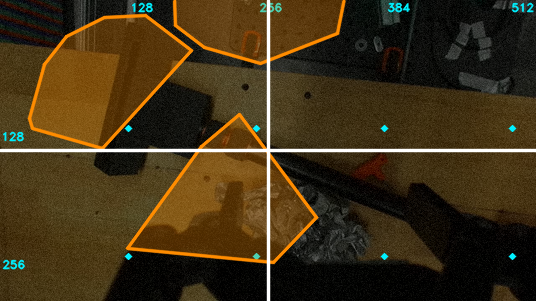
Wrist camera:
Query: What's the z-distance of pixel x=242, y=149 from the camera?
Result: About 357 mm
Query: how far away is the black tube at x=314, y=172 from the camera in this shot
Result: About 362 mm
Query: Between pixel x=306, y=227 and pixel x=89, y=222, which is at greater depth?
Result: Pixel x=89, y=222
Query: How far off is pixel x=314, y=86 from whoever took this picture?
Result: About 389 mm
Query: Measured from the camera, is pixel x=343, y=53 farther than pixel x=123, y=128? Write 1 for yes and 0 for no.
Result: 1
